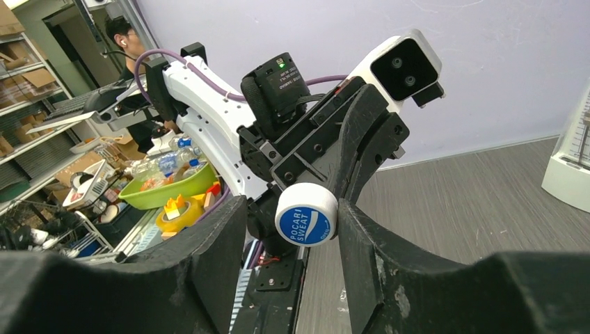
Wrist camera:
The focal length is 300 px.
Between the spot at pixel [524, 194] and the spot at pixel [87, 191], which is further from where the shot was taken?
spot at pixel [87, 191]
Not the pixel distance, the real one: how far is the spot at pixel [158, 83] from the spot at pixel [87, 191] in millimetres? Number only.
2506
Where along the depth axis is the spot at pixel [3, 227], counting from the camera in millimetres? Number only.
2076
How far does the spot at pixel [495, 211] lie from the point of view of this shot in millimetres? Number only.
523
